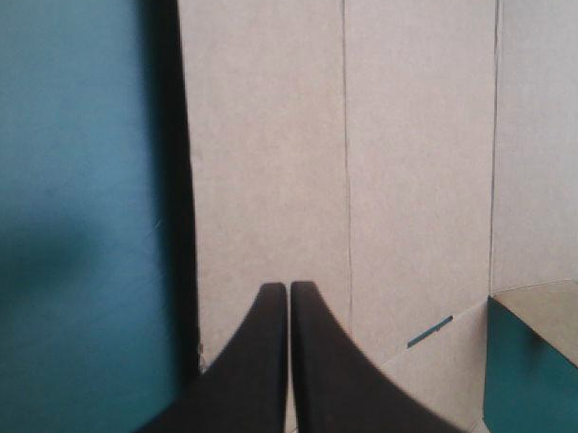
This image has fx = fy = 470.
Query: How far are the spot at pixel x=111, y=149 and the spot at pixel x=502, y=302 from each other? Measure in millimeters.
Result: 305 millimeters
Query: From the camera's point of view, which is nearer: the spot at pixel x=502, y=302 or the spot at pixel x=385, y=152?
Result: The spot at pixel x=385, y=152
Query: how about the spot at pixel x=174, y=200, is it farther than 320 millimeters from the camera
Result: No
